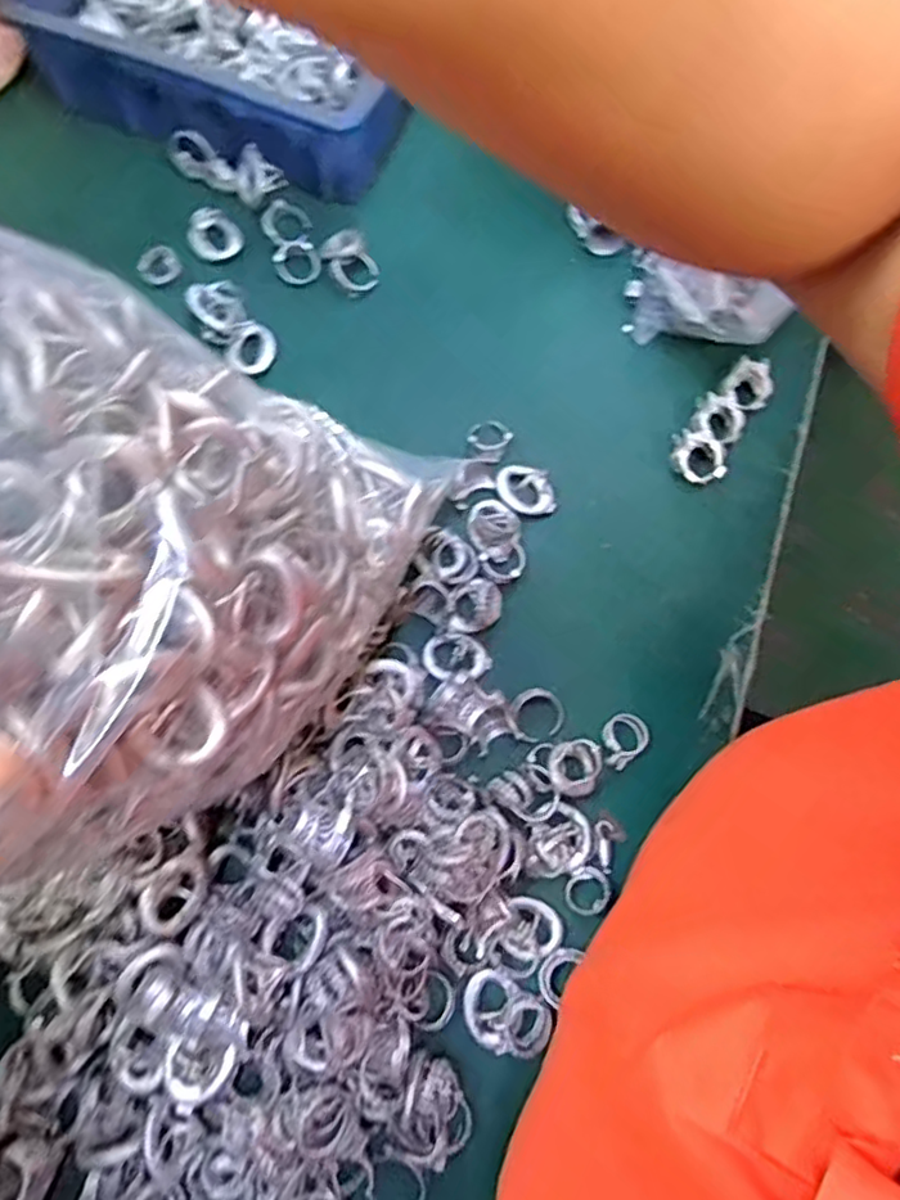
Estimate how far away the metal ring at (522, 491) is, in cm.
43.9
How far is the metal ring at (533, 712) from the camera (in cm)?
40.6
